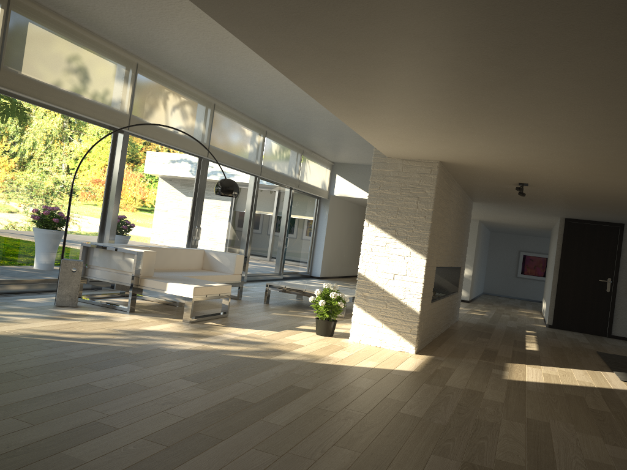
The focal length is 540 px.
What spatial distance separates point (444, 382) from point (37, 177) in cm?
478

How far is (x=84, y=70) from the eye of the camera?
20.5ft

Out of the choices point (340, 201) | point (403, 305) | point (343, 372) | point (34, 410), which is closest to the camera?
point (34, 410)

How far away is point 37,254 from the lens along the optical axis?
612 centimetres

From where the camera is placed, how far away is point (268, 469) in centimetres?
234

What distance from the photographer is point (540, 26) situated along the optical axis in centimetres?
213

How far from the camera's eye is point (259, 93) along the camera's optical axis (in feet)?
26.4

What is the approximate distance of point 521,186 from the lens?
20.7 feet

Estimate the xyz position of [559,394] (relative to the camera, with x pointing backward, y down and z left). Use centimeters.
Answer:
(-448, 137, -203)

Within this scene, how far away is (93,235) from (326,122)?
14.4 ft

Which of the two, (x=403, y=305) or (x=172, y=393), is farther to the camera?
(x=403, y=305)

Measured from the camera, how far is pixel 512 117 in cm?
349

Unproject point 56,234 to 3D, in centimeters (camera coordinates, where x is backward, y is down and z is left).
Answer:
(-634, 8, 300)

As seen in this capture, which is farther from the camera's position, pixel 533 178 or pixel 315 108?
pixel 315 108

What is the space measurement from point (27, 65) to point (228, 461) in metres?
4.89

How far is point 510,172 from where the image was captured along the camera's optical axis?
5619mm

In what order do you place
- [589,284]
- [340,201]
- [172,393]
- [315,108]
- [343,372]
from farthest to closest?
[340,201] → [589,284] → [315,108] → [343,372] → [172,393]

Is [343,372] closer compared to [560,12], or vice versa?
[560,12]

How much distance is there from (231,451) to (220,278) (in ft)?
16.1

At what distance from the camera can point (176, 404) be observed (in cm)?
302

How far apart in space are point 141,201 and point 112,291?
1309mm

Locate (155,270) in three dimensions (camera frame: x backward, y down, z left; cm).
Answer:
(-676, 53, 197)

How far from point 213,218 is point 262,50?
21.7 ft
